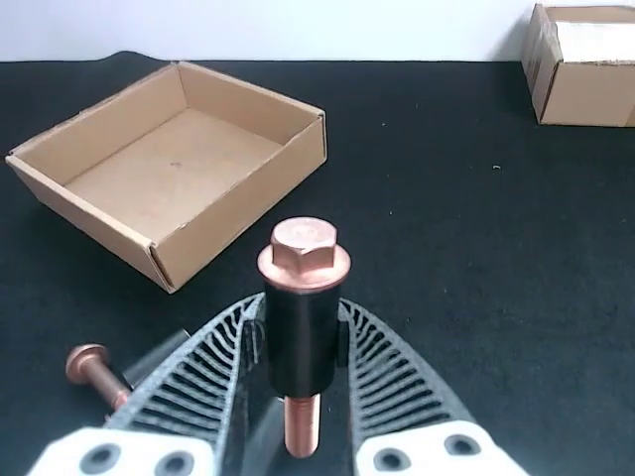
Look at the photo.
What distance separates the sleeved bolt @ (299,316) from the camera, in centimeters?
10.8 cm.

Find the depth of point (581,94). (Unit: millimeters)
342 mm.

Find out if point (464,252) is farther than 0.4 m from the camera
No.

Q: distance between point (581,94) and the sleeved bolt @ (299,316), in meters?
0.336 m.

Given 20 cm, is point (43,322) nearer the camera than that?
No.

